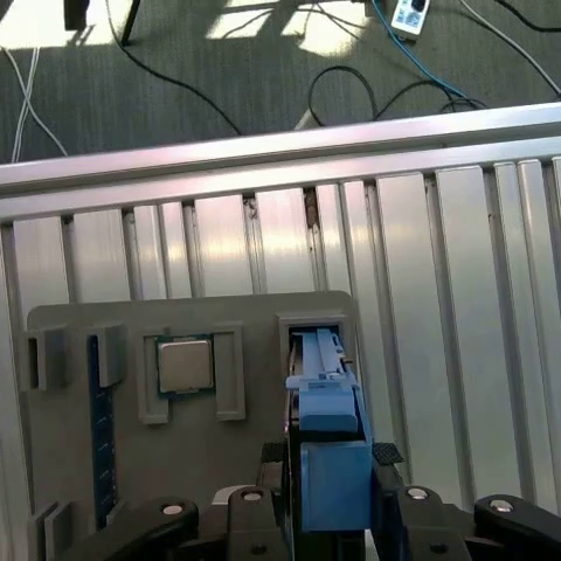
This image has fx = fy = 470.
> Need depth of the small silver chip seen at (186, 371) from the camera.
The scene depth at the small silver chip seen at (186, 371) is 283 millimeters.
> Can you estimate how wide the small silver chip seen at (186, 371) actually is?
To grasp the small silver chip seen at (186, 371), the gripper must open about 32 millimeters.
